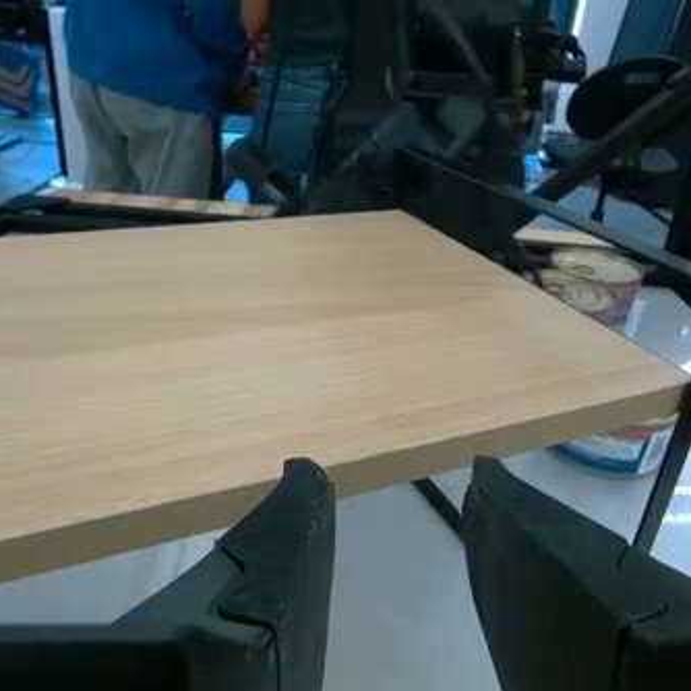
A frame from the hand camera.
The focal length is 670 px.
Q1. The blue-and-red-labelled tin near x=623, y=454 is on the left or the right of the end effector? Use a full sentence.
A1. The blue-and-red-labelled tin near x=623, y=454 is positioned to the gripper's right.

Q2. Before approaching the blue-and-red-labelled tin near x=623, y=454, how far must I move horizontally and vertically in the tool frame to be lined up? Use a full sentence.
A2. Aligning the claw with the blue-and-red-labelled tin near x=623, y=454 in the gripper frame takes 168 mm to the right and 129 mm down.

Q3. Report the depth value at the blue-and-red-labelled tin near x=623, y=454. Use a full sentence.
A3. The camera is separated from the blue-and-red-labelled tin near x=623, y=454 by 413 mm.

